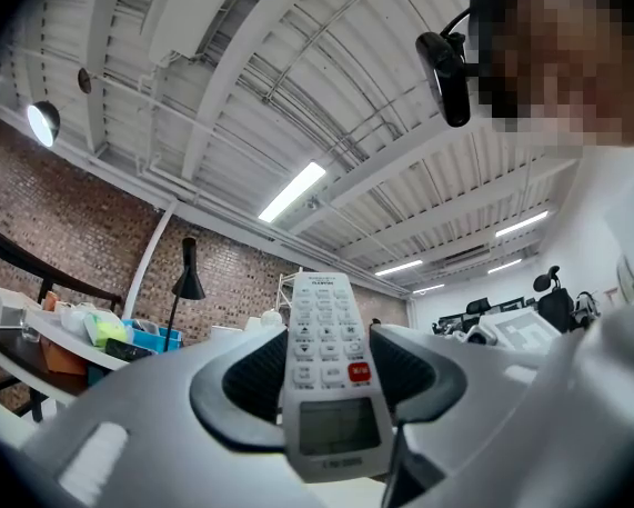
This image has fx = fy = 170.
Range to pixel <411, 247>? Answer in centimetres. 380
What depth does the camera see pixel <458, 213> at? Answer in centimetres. 226
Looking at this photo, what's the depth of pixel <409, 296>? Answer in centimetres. 538
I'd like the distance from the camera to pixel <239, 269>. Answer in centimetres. 263
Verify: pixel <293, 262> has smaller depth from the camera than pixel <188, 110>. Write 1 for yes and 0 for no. 0
